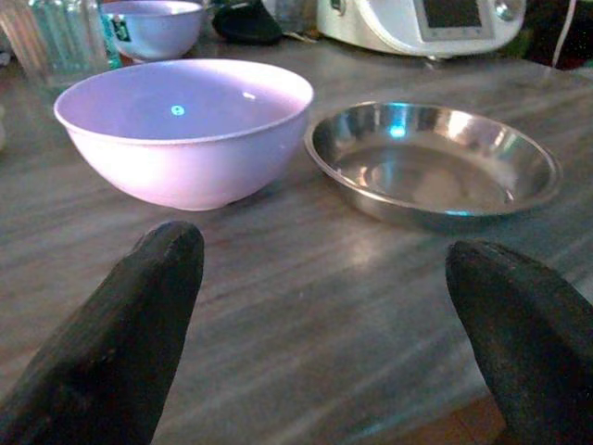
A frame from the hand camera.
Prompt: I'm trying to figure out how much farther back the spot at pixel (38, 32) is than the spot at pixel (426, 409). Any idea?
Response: 15.0 centimetres

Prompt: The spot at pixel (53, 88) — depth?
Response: 31.4 centimetres

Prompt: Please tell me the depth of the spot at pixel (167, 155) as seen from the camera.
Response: 16.5 centimetres

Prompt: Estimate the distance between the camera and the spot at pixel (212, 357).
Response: 15.7 centimetres

